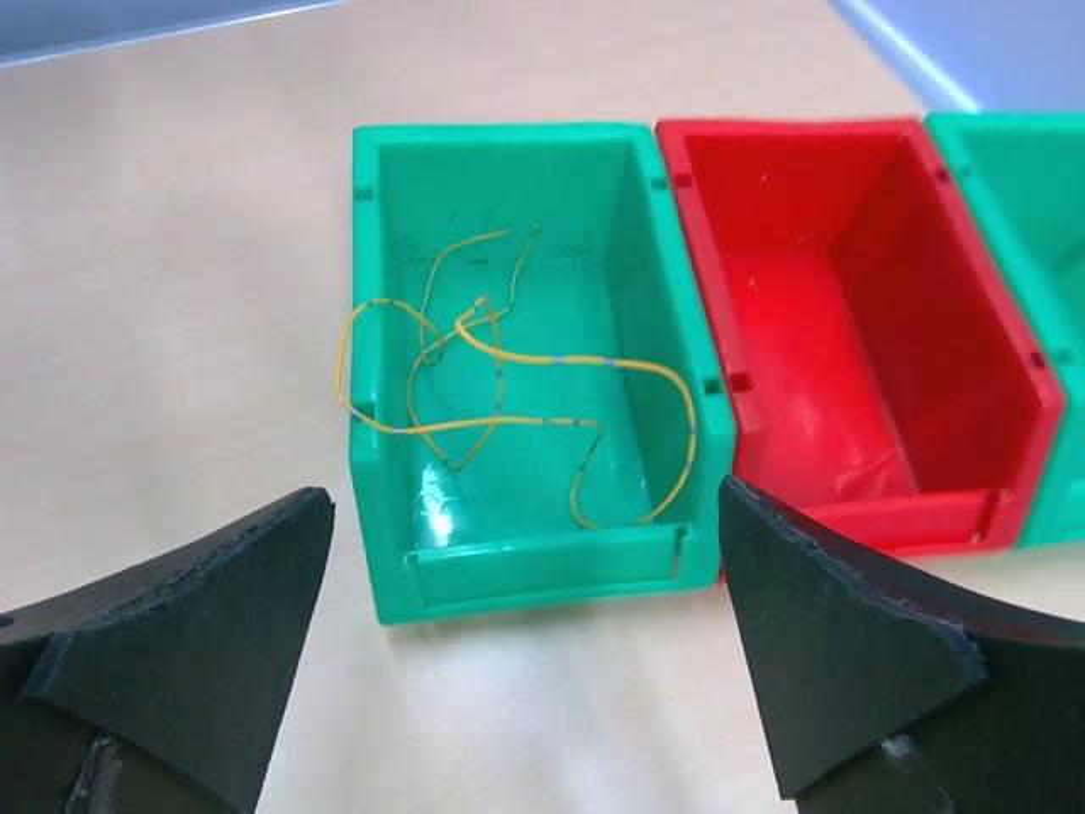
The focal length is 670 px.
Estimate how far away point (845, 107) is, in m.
0.408
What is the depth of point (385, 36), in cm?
40.2
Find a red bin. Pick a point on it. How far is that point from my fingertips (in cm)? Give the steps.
Where the fingertips would meet: at (522, 498), depth ≈ 14.9 cm
Red bin: at (894, 389), depth ≈ 30.3 cm
Ahead = object depth - fingertip depth = 30.3 - 14.9 = 15.4 cm
Right of the fingertips ≈ 16.4 cm
Down from the fingertips ≈ -2.9 cm
Distance = √(ahead² + right² + down²) = √(15.4² + 16.4² + (-2.9)²) = 22.7 cm
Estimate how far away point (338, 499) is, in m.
0.274
